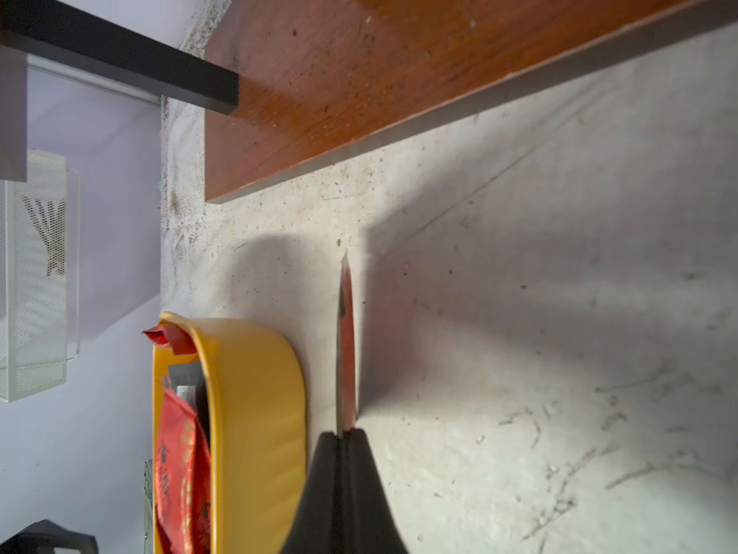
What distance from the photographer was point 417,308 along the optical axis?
5.60 inches

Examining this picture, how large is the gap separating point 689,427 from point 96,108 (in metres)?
0.798

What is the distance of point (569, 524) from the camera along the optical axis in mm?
105

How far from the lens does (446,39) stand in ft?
0.372

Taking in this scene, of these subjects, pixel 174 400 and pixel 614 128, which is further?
pixel 174 400

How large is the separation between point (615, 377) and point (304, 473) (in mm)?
176

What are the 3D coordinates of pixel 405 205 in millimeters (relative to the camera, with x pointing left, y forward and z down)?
(-16, 147, -31)

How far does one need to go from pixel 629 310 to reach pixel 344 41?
0.509ft

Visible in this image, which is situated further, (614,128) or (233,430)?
(233,430)

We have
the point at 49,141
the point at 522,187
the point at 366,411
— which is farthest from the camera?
the point at 49,141

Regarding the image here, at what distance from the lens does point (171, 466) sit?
0.165 meters

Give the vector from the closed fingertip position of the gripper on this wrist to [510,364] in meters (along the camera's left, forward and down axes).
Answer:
(-0.058, 0.020, -0.020)

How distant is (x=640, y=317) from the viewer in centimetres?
9.2

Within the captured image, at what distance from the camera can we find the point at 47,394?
514 mm

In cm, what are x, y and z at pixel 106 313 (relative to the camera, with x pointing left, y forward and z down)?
(52.1, 56.4, 6.8)

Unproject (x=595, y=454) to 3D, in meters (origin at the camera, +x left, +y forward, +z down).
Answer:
(-0.066, 0.100, 0.049)

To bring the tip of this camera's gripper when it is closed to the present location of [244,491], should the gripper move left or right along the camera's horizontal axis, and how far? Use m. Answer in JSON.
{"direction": "left", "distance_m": 0.057}

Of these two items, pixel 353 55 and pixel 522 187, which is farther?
pixel 353 55

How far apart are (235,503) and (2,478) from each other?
2.280 feet

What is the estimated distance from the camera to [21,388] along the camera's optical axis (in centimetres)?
38.4

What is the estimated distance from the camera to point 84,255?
529 millimetres

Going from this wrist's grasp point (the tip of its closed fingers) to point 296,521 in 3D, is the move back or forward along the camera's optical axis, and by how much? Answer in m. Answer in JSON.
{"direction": "back", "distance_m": 0.033}

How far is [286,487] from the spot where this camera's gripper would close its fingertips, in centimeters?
12.0

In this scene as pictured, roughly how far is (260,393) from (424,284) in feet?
0.361

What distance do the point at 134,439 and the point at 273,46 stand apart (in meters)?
0.775

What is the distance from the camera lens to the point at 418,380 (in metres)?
0.142

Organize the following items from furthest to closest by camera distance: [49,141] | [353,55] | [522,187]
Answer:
[49,141] > [353,55] > [522,187]
